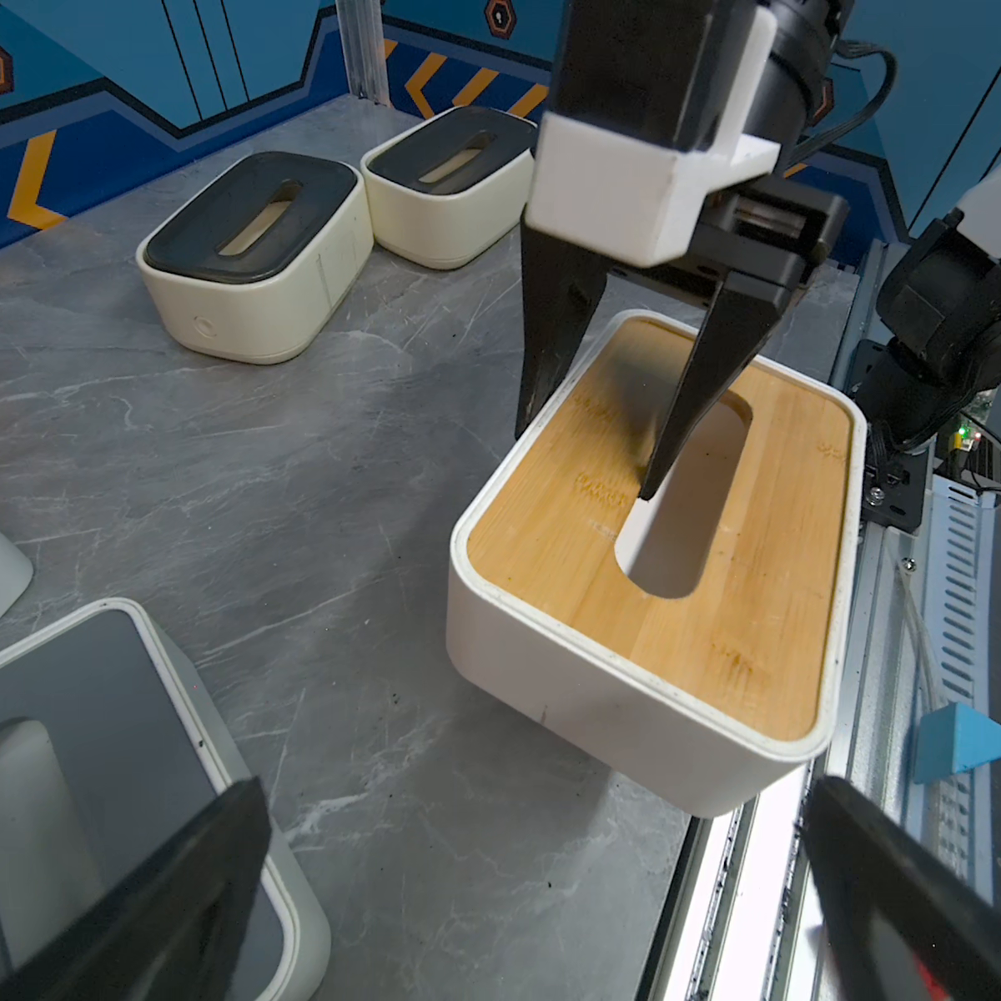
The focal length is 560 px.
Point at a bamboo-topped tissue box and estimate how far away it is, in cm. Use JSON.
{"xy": [651, 623], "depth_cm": 16.9}
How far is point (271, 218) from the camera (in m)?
0.459
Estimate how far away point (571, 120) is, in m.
0.108
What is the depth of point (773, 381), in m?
0.254
